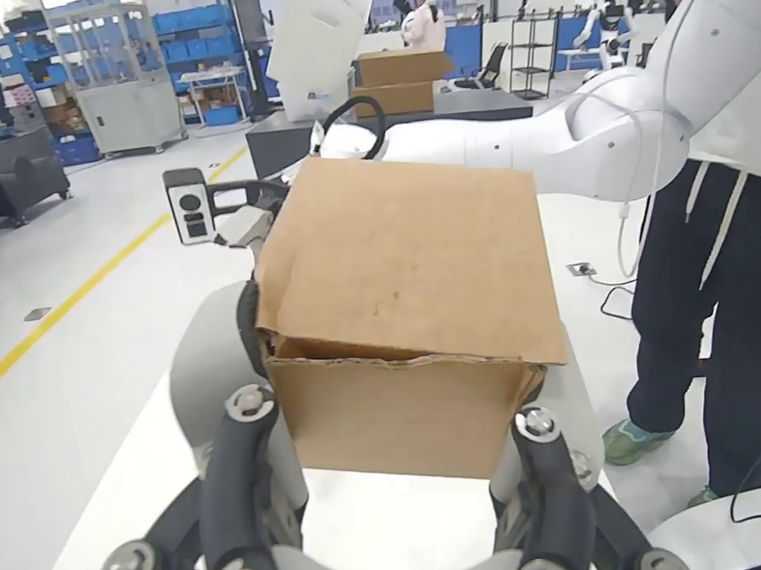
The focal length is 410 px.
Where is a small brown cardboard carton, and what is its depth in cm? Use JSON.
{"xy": [406, 321], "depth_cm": 10.0}
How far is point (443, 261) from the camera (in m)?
0.112
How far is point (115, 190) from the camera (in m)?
4.085
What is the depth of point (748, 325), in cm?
69.9
